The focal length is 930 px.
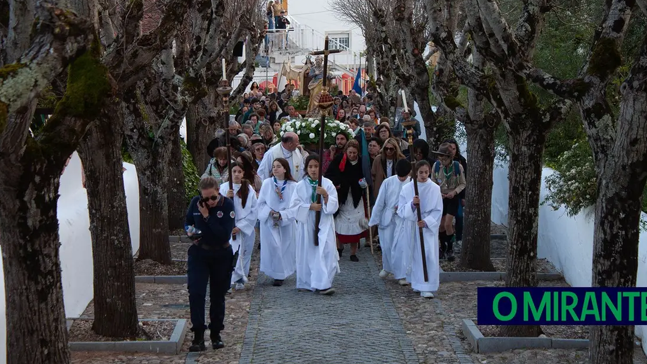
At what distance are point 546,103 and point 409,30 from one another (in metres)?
2.53

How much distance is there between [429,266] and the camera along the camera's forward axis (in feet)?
38.6

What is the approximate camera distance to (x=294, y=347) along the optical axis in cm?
924

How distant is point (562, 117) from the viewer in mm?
8612

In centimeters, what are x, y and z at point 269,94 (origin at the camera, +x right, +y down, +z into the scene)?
(-215, -348, 3700)

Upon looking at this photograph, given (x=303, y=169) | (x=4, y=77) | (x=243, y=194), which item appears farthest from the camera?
(x=303, y=169)

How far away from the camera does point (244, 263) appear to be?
12307 mm

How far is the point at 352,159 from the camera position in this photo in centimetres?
1458

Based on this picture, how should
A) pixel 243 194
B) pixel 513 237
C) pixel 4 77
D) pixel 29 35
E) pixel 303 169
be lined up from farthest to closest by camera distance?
pixel 303 169 → pixel 243 194 → pixel 513 237 → pixel 29 35 → pixel 4 77

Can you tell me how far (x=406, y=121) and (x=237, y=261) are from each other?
2.84 meters

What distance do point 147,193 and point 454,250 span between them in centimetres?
495

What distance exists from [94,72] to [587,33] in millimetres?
9546

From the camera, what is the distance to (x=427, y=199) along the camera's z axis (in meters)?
12.0

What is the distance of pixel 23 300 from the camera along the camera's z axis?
6383 millimetres

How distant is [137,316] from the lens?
991 cm

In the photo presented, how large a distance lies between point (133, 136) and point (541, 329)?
614 cm

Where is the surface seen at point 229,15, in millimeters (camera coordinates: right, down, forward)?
(-2100, -3727, 20701)

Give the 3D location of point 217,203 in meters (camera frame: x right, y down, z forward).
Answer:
(-1.03, 0.21, 9.00)

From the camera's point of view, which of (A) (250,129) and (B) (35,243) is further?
(A) (250,129)

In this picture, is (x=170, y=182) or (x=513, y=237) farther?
(x=170, y=182)

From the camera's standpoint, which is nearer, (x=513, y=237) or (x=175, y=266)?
(x=513, y=237)

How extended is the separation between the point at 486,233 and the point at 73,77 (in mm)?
7232

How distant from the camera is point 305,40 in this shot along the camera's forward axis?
61.7 metres
